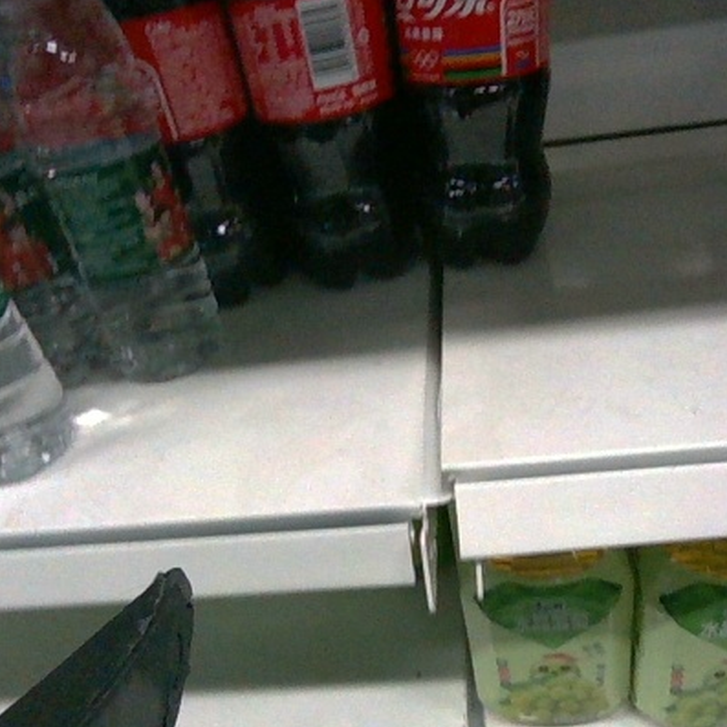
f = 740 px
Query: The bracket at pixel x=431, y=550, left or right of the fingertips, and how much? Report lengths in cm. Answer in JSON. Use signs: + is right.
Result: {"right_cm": -0.7}
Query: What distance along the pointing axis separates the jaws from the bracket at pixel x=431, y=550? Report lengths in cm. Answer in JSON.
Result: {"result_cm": 16.6}
